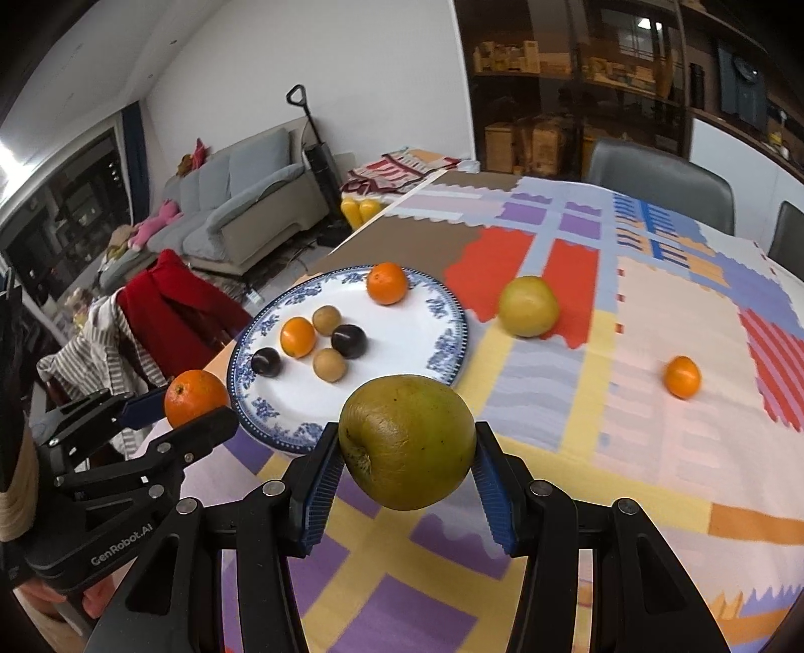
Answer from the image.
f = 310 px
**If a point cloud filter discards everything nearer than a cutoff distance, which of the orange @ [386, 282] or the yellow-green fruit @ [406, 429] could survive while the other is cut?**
the orange

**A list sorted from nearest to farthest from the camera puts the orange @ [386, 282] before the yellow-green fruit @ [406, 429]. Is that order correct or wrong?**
wrong

